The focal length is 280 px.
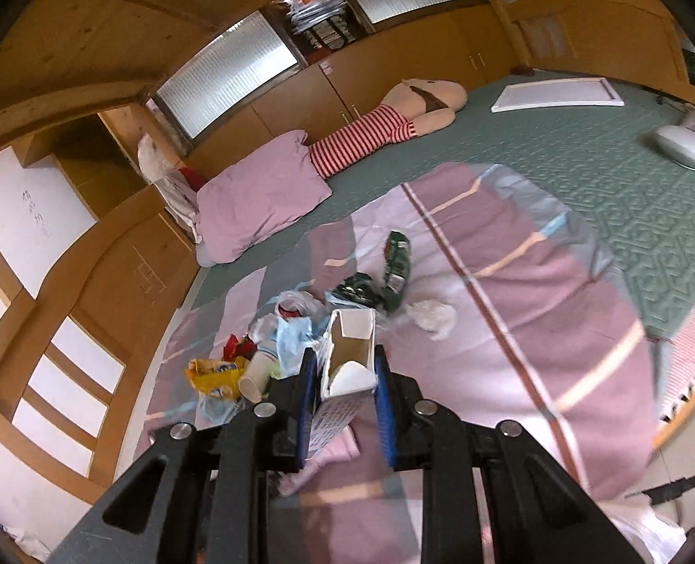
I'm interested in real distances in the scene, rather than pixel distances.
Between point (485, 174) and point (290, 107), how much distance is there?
1095mm

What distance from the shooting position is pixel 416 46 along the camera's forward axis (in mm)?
999

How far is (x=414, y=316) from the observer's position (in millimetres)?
335

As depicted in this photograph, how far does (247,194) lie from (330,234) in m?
0.477

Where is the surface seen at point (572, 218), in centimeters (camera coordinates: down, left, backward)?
(-9.3, -32.4, -30.6)

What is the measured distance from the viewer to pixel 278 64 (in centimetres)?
108.8

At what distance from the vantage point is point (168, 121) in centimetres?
114.4

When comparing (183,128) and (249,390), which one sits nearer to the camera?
(249,390)

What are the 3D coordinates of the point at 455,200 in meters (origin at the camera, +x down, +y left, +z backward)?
(-0.154, -0.205, -0.495)

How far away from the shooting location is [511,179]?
42.2 centimetres

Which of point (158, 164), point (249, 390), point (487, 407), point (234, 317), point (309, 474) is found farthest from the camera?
point (158, 164)

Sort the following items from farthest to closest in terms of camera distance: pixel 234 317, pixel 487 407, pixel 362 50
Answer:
pixel 362 50, pixel 234 317, pixel 487 407

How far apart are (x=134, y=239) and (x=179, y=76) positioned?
996 mm

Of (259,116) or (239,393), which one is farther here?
(259,116)

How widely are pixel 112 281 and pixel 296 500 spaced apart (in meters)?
0.827

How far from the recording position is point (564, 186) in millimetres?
364

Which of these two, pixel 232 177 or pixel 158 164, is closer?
pixel 232 177

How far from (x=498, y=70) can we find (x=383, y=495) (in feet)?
5.806

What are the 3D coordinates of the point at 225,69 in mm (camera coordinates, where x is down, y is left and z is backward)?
(-1109, 632, -1061)

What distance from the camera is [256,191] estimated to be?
36.83 inches

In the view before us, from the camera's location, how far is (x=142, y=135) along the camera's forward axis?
1.149 metres

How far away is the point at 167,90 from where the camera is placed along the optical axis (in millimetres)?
1054

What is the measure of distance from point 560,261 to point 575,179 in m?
0.224
